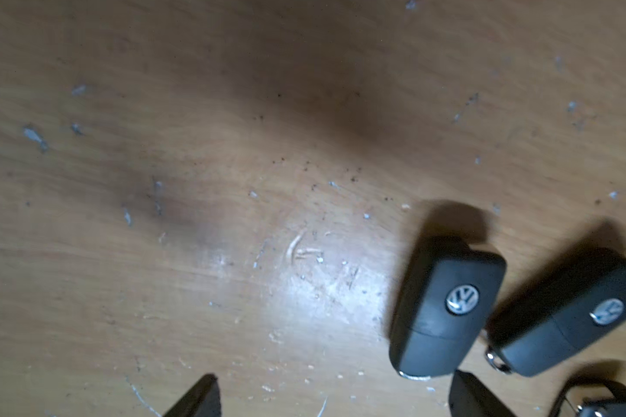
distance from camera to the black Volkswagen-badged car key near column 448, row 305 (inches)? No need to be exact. 4
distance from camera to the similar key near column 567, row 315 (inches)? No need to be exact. 5
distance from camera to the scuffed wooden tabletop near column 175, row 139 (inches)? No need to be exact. 4
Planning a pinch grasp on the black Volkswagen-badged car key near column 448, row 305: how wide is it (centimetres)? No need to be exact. 4
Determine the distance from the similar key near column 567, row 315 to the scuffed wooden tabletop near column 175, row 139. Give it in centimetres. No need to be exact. 16
